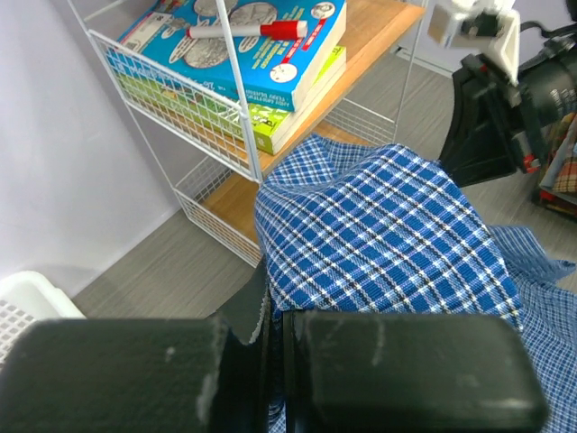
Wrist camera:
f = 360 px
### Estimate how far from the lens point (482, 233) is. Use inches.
3.3

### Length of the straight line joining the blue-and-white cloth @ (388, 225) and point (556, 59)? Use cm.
29.4

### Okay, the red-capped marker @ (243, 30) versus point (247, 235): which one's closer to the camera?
red-capped marker @ (243, 30)

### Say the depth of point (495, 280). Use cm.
8.1

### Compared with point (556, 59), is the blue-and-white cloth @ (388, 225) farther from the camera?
no

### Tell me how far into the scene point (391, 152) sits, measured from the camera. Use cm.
10.3

